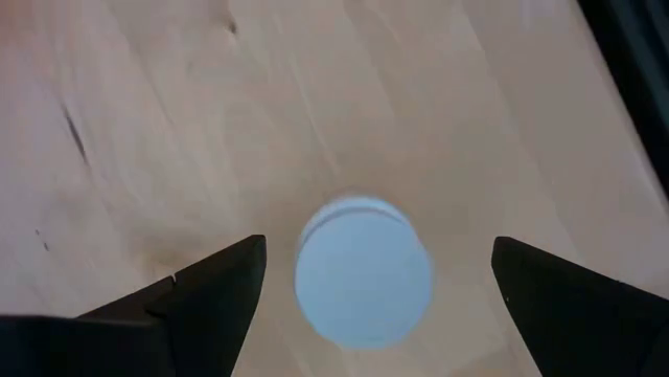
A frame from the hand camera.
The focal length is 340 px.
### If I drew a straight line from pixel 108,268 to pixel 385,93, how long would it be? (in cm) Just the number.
16.1

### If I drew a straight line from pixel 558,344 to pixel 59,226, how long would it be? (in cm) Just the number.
20.9

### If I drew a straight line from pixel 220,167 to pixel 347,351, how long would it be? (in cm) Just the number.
11.0

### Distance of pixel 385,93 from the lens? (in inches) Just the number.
6.4

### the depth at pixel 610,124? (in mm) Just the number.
164

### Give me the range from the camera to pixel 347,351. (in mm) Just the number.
167

